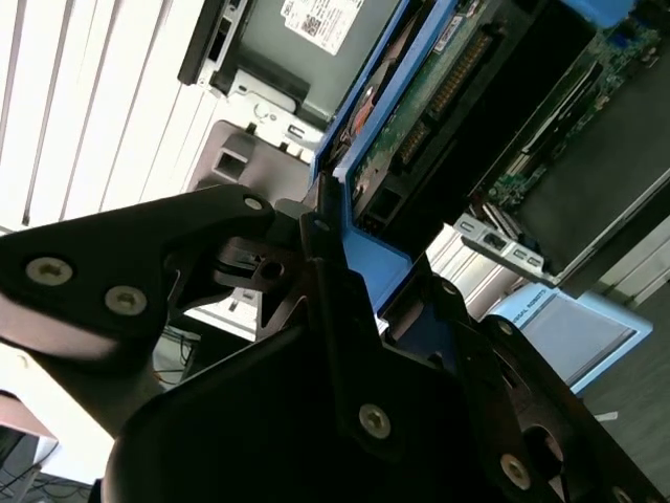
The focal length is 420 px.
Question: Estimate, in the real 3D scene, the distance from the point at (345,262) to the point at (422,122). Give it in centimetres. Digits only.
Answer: 5.0

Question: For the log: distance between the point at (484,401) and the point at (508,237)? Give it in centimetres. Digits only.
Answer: 27.3

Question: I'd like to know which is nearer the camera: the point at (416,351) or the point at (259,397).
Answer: point at (259,397)

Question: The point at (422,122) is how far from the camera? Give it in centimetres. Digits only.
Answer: 12.3

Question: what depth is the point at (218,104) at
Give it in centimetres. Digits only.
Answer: 43.8

